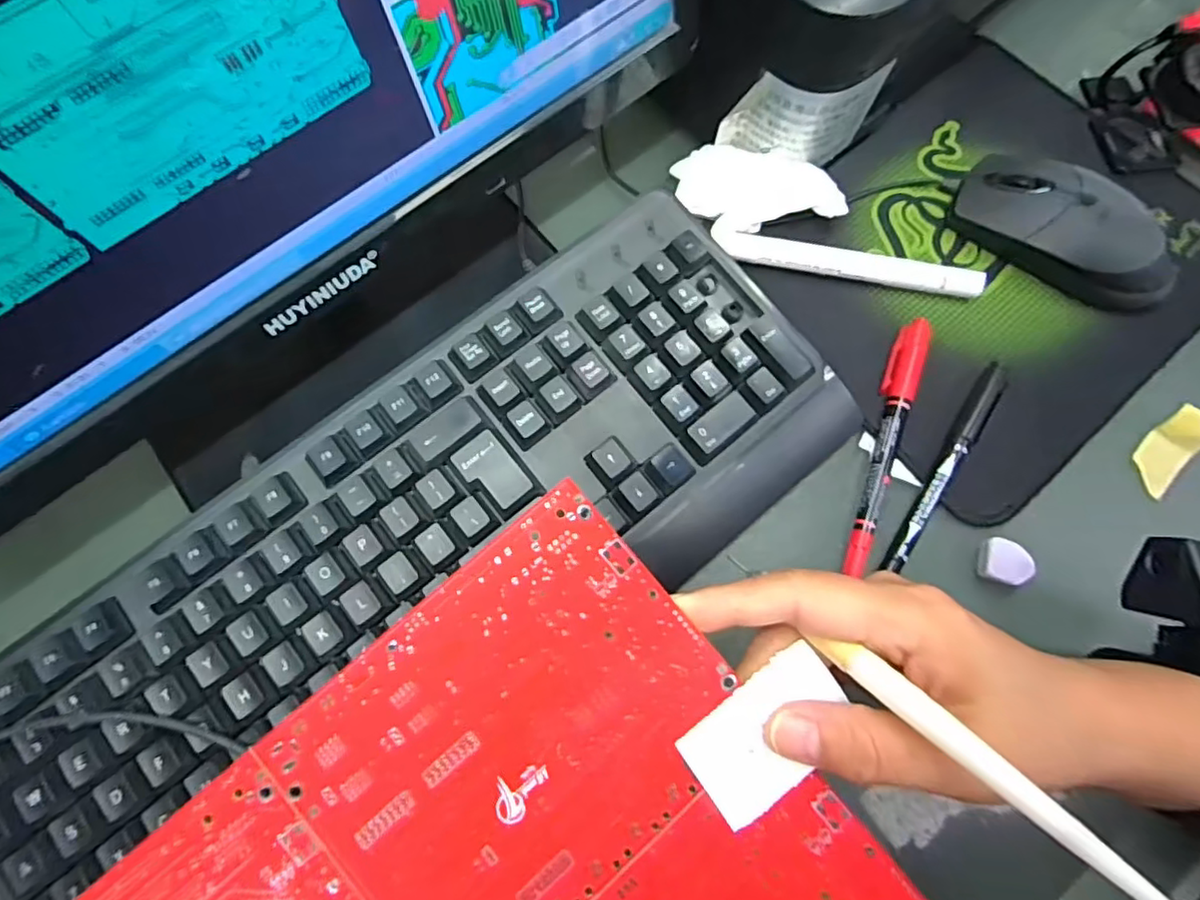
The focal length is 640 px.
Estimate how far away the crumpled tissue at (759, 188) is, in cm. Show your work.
Edge pixels: (669, 174), (848, 205)
True size across the view ≈ 9.9 cm
Apparent size = √((848 − 669)² + (205 − 174)²) = 182 px
Depth = focal length × true size / apparent size = 640 × 9.9 / 182 = 34.8 cm
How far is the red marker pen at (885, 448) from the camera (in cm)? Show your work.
Edge pixels: (919, 317), (845, 575)
True size across the view ≈ 13.0 cm
Apparent size = √((919 − 845)² + (575 − 317)²) = 268 px
Depth = focal length × true size / apparent size = 640 × 13.0 / 268 = 31.0 cm
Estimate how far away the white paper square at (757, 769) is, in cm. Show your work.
Edge pixels: (704, 791), (835, 677)
True size across the view ≈ 5.7 cm
Apparent size = √((835 − 704)² + (791 − 677)²) = 174 px
Depth = focal length × true size / apparent size = 640 × 5.7 / 174 = 21.0 cm
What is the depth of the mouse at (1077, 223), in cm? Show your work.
Edge pixels: (970, 171), (1175, 286)
True size across the view ≈ 12.3 cm
Apparent size = √((1175 − 970)² + (286 − 171)²) = 235 px
Depth = focal length × true size / apparent size = 640 × 12.3 / 235 = 33.5 cm
